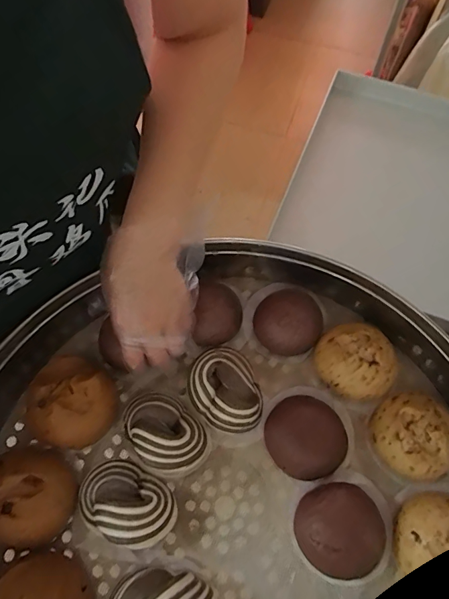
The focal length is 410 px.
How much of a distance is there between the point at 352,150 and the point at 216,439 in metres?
0.501

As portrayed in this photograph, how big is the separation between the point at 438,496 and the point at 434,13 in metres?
1.015

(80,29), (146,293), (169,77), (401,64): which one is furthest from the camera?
(401,64)

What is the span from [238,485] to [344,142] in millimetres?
539

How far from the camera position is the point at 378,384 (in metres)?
0.415

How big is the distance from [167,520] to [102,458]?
0.101 m

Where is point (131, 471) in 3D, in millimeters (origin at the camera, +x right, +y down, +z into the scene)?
(-92, 170, 408)

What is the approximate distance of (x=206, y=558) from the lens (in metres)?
0.386

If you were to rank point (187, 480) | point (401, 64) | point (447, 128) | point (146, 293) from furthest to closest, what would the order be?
point (401, 64) > point (447, 128) > point (187, 480) > point (146, 293)

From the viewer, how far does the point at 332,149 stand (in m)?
0.677

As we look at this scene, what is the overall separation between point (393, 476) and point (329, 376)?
0.369 ft

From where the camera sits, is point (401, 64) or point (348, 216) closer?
point (348, 216)

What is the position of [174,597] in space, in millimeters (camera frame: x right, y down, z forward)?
(-42, 254, 352)

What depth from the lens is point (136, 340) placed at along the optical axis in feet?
1.296

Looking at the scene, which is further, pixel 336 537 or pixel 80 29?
pixel 336 537

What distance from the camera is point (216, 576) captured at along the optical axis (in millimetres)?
383

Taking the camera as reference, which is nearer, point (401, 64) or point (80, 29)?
point (80, 29)

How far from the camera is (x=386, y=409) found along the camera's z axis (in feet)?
1.338

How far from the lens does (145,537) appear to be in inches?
14.31

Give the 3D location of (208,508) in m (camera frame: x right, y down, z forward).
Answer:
(-0.016, 0.208, 0.410)

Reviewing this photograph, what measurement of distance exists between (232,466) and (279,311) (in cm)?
16.9

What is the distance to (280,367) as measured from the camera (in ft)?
1.550

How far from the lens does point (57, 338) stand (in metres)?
0.500
